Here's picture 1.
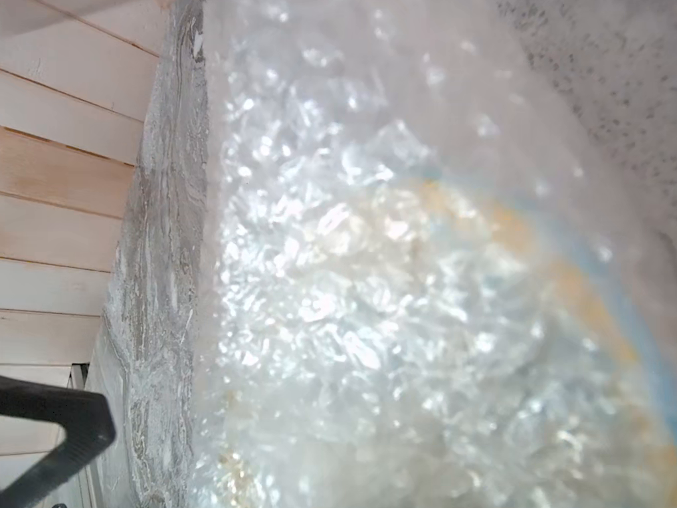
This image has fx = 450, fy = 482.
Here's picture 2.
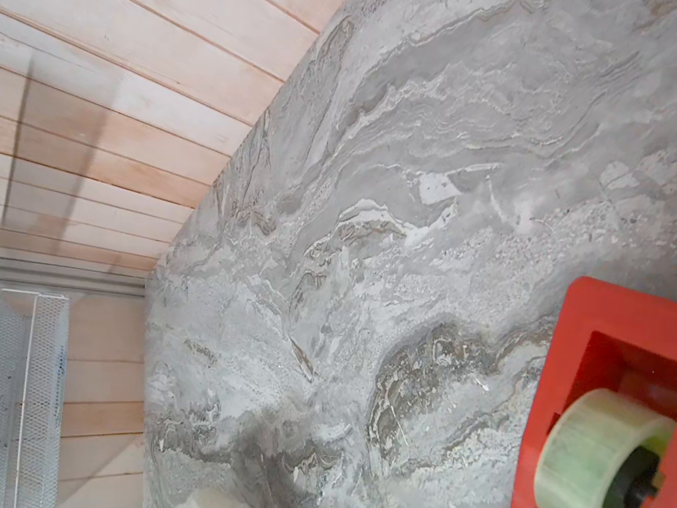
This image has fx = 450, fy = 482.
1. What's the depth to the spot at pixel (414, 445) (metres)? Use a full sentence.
The spot at pixel (414, 445) has a depth from the camera of 0.283 m.
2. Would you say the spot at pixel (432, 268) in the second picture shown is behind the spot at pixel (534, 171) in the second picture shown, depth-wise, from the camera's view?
Yes
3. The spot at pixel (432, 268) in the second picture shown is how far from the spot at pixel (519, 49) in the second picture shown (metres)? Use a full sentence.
The distance from the spot at pixel (519, 49) in the second picture shown to the spot at pixel (432, 268) in the second picture shown is 0.128 m.
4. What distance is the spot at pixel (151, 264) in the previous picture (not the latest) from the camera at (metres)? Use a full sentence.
The camera is separated from the spot at pixel (151, 264) in the previous picture (not the latest) by 0.391 m.
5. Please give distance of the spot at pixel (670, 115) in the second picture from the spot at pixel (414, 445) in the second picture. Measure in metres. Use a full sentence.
A string stretched from the spot at pixel (670, 115) in the second picture to the spot at pixel (414, 445) in the second picture would measure 0.214 m.
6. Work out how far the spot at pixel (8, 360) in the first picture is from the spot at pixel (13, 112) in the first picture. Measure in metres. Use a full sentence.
A string stretched from the spot at pixel (8, 360) in the first picture to the spot at pixel (13, 112) in the first picture would measure 0.279 m.
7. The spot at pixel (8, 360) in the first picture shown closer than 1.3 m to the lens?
Yes
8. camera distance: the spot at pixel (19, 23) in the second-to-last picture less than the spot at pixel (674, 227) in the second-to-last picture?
No
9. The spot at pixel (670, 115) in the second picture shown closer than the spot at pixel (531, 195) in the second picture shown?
Yes
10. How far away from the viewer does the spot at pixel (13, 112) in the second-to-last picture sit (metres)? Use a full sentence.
From where the picture was taken, the spot at pixel (13, 112) in the second-to-last picture is about 0.449 m away.
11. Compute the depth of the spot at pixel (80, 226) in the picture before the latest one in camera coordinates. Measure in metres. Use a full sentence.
The distance between the lens and the spot at pixel (80, 226) in the picture before the latest one is 0.521 m.
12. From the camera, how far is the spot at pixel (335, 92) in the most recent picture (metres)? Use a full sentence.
Looking through the camera, the spot at pixel (335, 92) in the most recent picture is about 0.420 m away.
